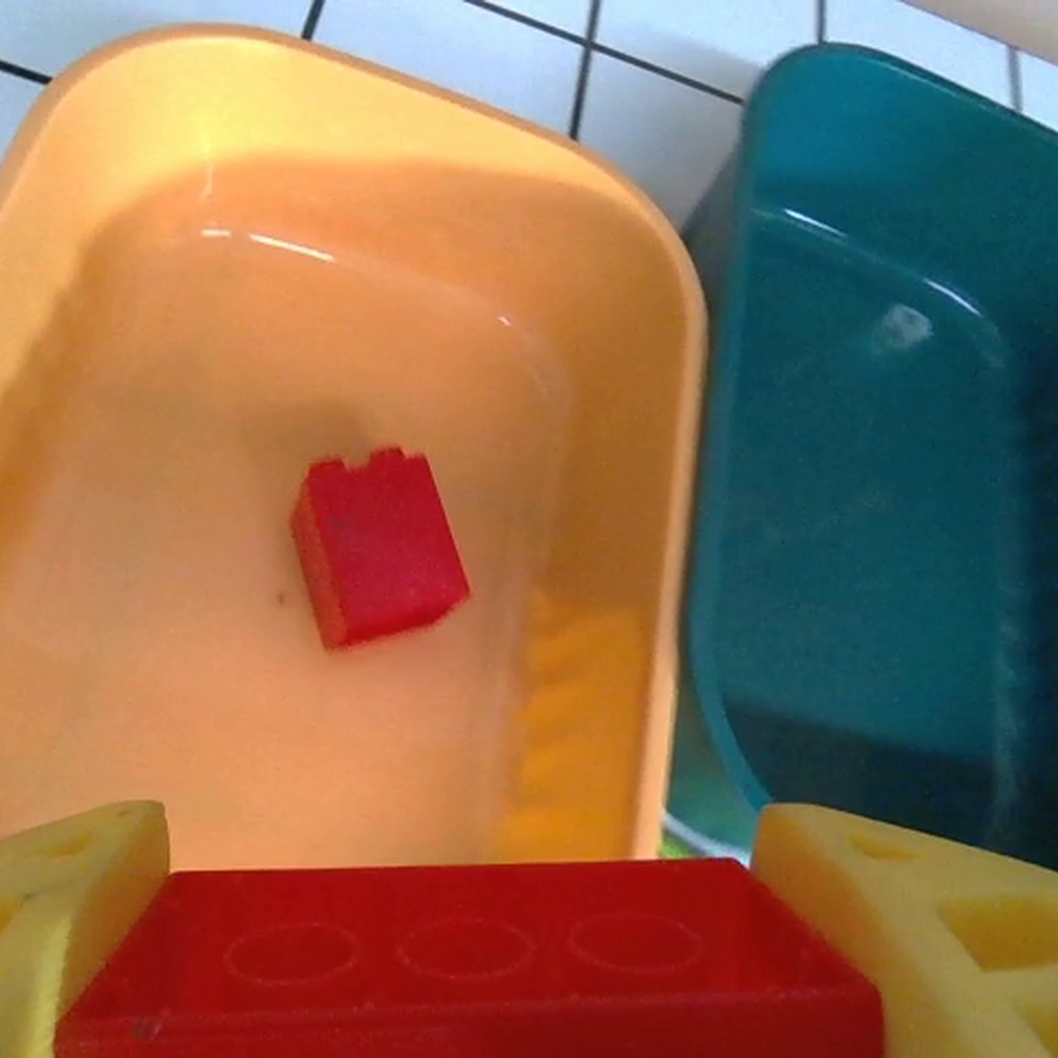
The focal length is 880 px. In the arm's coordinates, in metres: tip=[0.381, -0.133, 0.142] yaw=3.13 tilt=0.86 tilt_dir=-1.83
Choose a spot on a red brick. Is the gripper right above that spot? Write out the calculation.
Red brick: at (474, 970)
Going straight down, the gripper lands at: (449, 851)
Error right in the image ≈ -0.006 m (as if seen from straight overhead; perspective puts the point's pixel right of the landing spot)
Error up in the image ≈ -0.009 m
Image right, in the arm's axes = (cos(yaw), sin(yaw)) = (cos(3.13), sin(3.13)) = (-1.000, 0.012)
Image up, in the arm's axes = (-sin(yaw), cos(yaw)) = (-0.012, -1.000)
Move = error right × image right + error up × image up = -0.006 × (-1.000, 0.012) + (-0.009) × (-0.012, -1.000) = (0.006, 0.009) m
Goal = tip + move = (0.381, -0.133) + (0.006, 0.009) = (0.387, -0.124) m
Length of the move = √(0.006² + 0.009²) = 0.011 m
Lined up (within 0.02 m)? 0.011 < 0.02, so yes
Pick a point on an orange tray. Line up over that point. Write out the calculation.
Orange tray: at (111, 441)
Going straight down, the gripper lands at: (449, 851)
Error right in the image ≈ -0.055 m
Error up in the image ≈ 0.104 m
Image right, in the arm's axes = (cos(yaw), sin(yaw)) = (cos(3.13), sin(3.13)) = (-1.000, 0.012)
Image up, in the arm's axes = (-sin(yaw), cos(yaw)) = (-0.012, -1.000)
Move = error right × image right + error up × image up = -0.055 × (-1.000, 0.012) + 0.104 × (-0.012, -1.000) = (0.054, -0.105) m
Goal = tip + move = (0.381, -0.133) + (0.054, -0.105) = (0.435, -0.238) m
Length of the move = √(0.054² + (-0.105)²) = 0.118 m
Lined up before the move (within 0.02 m)? 0.118 ≥ 0.02, so no
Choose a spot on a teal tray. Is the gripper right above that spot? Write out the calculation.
Teal tray: at (904, 441)
Going straight down, the gripper lands at: (449, 851)
Error right in the image ≈ 0.201 m
Error up in the image ≈ 0.136 m
Image right, in the arm's axes = (cos(yaw), sin(yaw)) = (cos(3.13), sin(3.13)) = (-1.000, 0.012)
Image up, in the arm's axes = (-sin(yaw), cos(yaw)) = (-0.012, -1.000)
Move = error right × image right + error up × image up = 0.201 × (-1.000, 0.012) + 0.136 × (-0.012, -1.000) = (-0.203, -0.134) m
Goal = tip + move = (0.381, -0.133) + (-0.203, -0.134) = (0.178, -0.267) m
Length of the move = √((-0.203)² + (-0.134)²) = 0.243 m
Lined up (within 0.02 m)? 0.243 ≥ 0.02, so no
